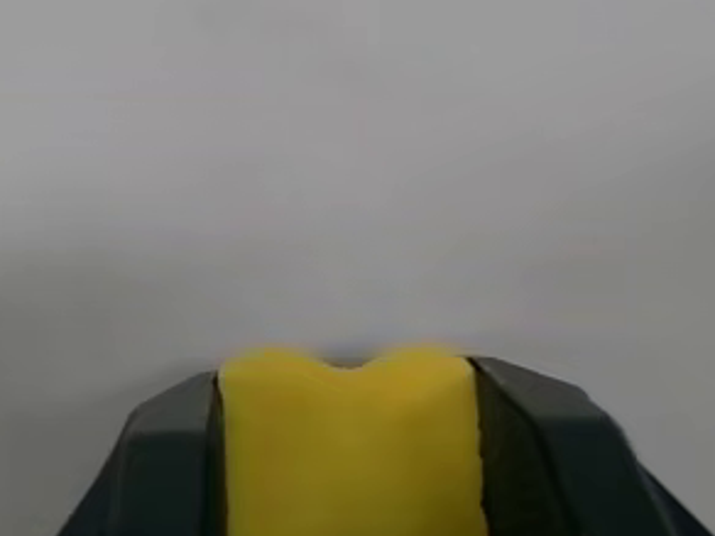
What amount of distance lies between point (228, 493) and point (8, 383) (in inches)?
1.36

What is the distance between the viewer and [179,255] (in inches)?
4.51

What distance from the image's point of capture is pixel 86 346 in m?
0.11

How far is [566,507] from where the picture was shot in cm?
7.0

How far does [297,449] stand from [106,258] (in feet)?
0.13

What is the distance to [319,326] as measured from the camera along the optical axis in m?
0.11

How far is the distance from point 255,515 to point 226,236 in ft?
0.14

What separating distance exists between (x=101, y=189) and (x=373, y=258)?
0.114ft

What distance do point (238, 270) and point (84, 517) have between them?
4.9 cm

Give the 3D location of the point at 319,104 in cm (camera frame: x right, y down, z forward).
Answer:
(-0.5, -2.1, 12.8)

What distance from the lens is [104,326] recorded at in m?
0.11

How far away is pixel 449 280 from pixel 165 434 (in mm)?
50

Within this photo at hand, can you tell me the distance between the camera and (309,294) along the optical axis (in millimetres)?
113

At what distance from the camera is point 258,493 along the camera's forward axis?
0.279 ft

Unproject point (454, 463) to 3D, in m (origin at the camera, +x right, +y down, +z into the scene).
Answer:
(0.009, 0.018, 0.089)

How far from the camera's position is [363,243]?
11.7 cm

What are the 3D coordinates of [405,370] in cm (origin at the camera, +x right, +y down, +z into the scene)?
(0.4, 1.0, 9.5)

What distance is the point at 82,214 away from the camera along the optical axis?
11.6 cm
